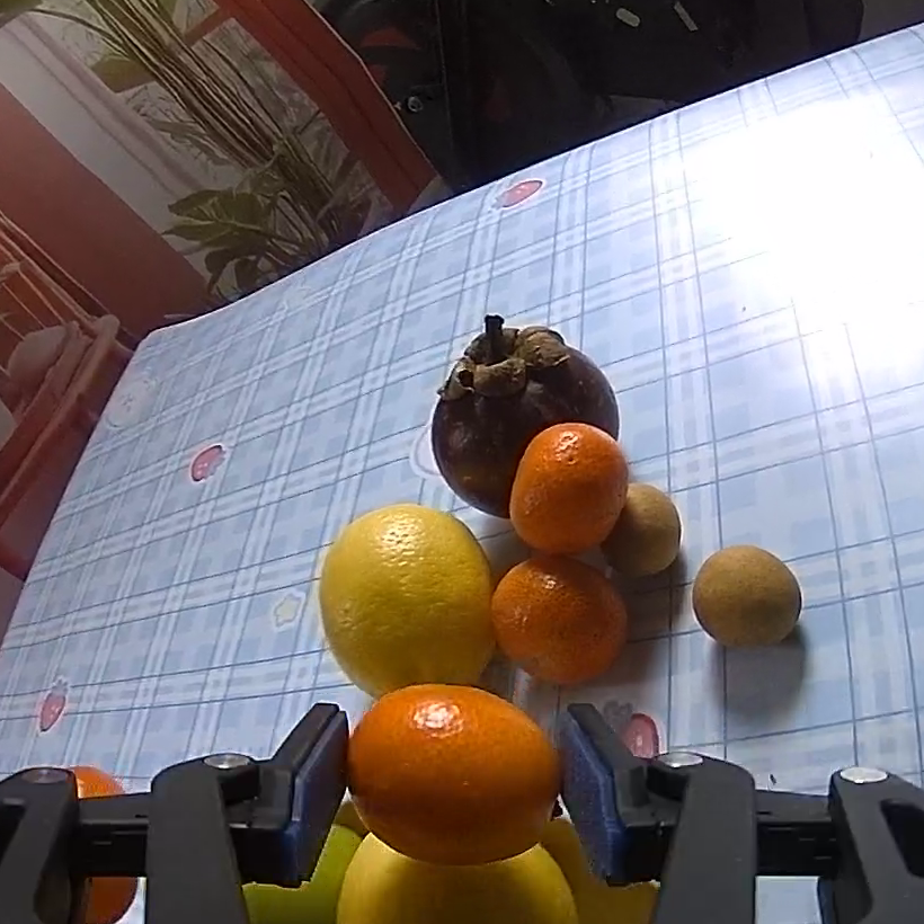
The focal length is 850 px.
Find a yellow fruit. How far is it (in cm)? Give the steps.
Pixel: (406, 579)
Edge pixels: (320, 609), (489, 586)
Apparent size = sqrt((489 - 320)**2 + (609 - 586)**2) = 171 px
Real size ~ 5.2 cm
Depth = focal length * real size / apparent size = 850 * 5.2 / 171 = 25.8 cm
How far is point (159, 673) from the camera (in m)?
0.365
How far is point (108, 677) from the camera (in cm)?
38.8
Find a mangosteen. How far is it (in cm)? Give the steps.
Pixel: (518, 381)
Edge pixels: (435, 461), (581, 354)
Apparent size = sqrt((581 - 435)**2 + (461 - 354)**2) = 181 px
Real size ~ 5.8 cm
Depth = focal length * real size / apparent size = 850 * 5.8 / 181 = 27.2 cm
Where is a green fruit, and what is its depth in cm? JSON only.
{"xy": [286, 915], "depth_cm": 19.9}
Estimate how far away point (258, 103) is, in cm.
96.7
